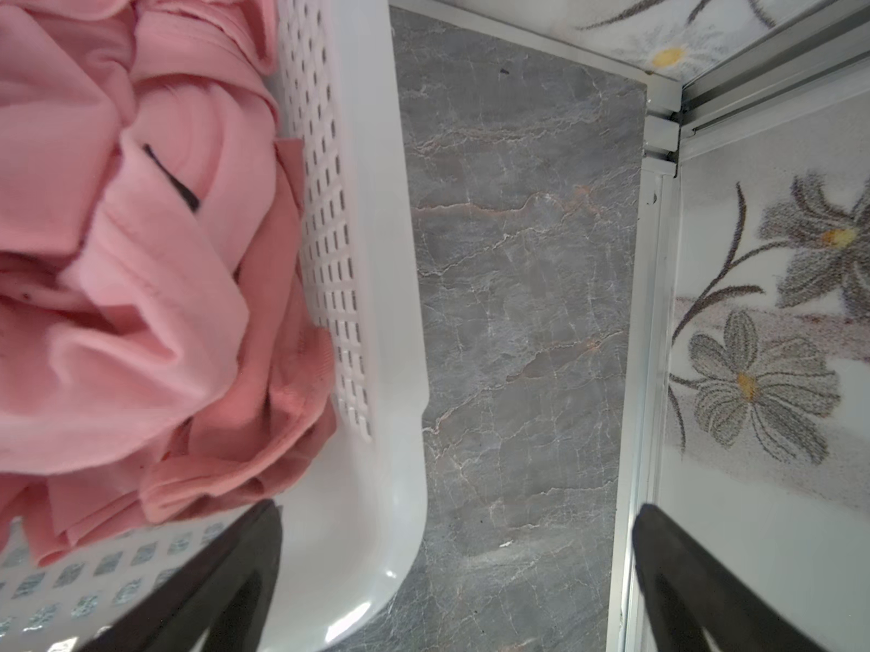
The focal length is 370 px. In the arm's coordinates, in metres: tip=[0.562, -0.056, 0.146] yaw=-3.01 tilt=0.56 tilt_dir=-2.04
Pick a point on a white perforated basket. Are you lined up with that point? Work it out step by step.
White perforated basket: pixel (375, 283)
Where the gripper would land: (429, 485)
Gap right in the picture ≈ -0.017 m
Gap up in the picture ≈ 0.059 m
Picture right, in the arm's axes = (cos(yaw), sin(yaw)) = (cos(-3.01), sin(-3.01)) = (-0.991, -0.131)
Picture up, in the arm's axes = (-sin(yaw), cos(yaw)) = (0.131, -0.991)
Move = gap right * picture right + gap up * picture up = -0.017 * (-0.991, -0.131) + 0.059 * (0.131, -0.991) = (0.025, -0.056) m
Target = tip + move = (0.562, -0.056) + (0.025, -0.056) = (0.587, -0.112) m
Length of the move = sqrt(0.025^2 + (-0.056)^2) = 0.061 m
Lined up (within 0.02 m)? 0.061 >= 0.02, so no
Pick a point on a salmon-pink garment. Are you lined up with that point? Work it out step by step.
Salmon-pink garment: pixel (92, 283)
Where the gripper would land: (429, 485)
Gap right in the picture ≈ -0.085 m
Gap up in the picture ≈ 0.058 m
Picture right, in the arm's axes = (cos(yaw), sin(yaw)) = (cos(-3.01), sin(-3.01)) = (-0.991, -0.131)
Picture up, in the arm's axes = (-sin(yaw), cos(yaw)) = (0.131, -0.991)
Move = gap right * picture right + gap up * picture up = -0.085 * (-0.991, -0.131) + 0.058 * (0.131, -0.991) = (0.092, -0.046) m
Target = tip + move = (0.562, -0.056) + (0.092, -0.046) = (0.654, -0.102) m
Length of the move = sqrt(0.092^2 + (-0.046)^2) = 0.103 m
Lined up (within 0.02 m)? 0.103 >= 0.02, so no
